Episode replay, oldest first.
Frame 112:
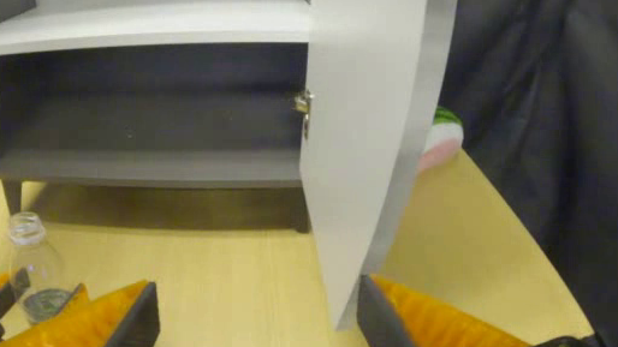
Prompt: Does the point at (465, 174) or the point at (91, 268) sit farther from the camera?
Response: the point at (465, 174)

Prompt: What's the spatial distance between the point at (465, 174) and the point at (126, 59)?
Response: 73.0cm

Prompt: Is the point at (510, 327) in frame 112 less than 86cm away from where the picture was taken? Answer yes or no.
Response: yes

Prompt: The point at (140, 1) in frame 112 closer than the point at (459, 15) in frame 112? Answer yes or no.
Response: yes

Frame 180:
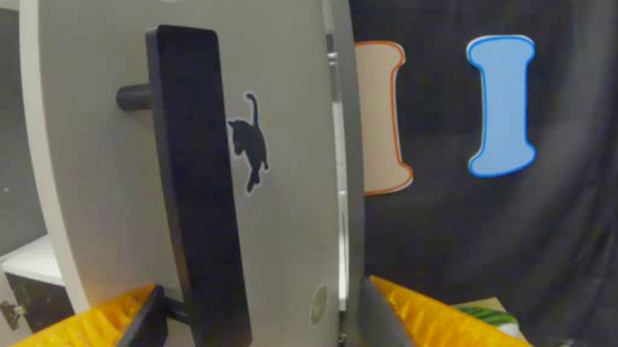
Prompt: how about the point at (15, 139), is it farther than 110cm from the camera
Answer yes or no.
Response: no

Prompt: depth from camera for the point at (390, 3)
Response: 61.1cm

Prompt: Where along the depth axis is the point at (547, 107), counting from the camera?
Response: 61.4cm

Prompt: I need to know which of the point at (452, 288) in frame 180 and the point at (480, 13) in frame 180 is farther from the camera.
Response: the point at (452, 288) in frame 180

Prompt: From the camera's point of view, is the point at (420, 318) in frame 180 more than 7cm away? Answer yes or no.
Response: yes

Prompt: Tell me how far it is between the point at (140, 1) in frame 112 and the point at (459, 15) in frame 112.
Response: 64.4cm

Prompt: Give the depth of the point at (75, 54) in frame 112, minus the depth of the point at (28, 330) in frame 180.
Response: 14.9cm

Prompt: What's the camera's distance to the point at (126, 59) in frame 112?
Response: 65.5cm

